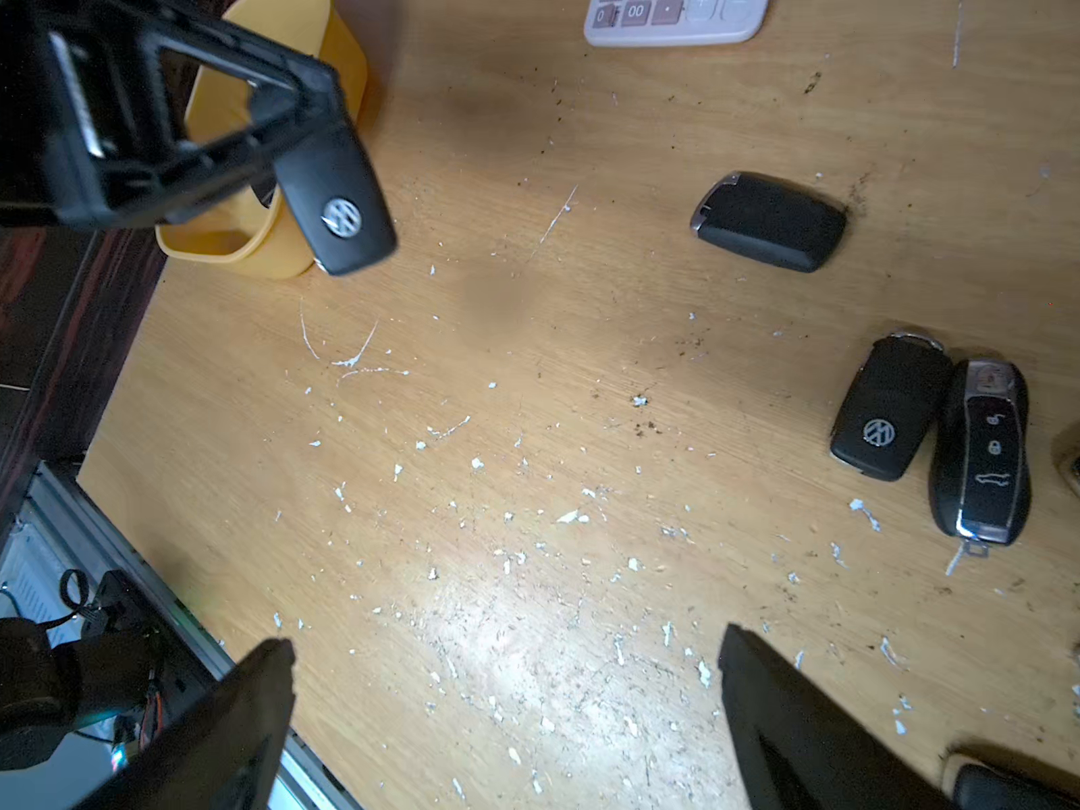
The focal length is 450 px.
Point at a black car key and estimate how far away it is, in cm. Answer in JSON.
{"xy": [900, 383], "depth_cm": 21.6}
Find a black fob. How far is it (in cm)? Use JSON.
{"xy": [761, 217], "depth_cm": 25.5}
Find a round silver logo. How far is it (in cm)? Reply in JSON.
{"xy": [877, 434], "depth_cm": 21.7}
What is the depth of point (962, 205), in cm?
23.1
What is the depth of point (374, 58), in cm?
43.8
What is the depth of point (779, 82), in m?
0.279
